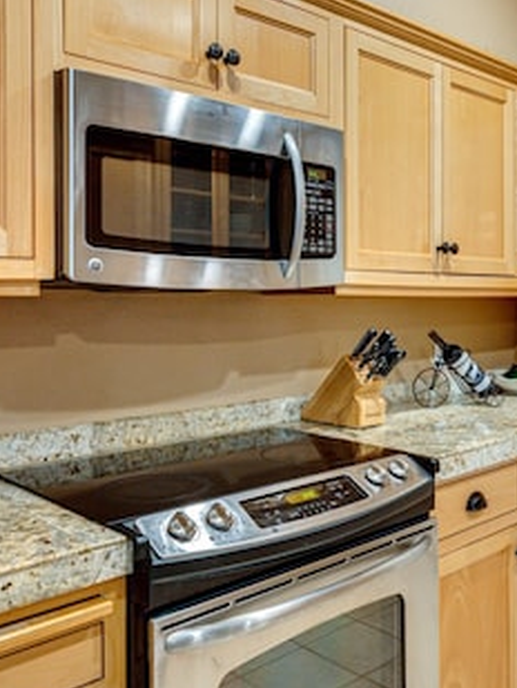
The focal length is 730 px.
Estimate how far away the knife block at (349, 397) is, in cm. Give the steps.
Edge pixels: (301, 409), (386, 409)
Actual size ≈ 25.1 cm
Apparent size = 386 - 301 = 85 px
Distance = focal length × actual size / apparent size = 730 × 25.1 / 85 = 215.6 cm
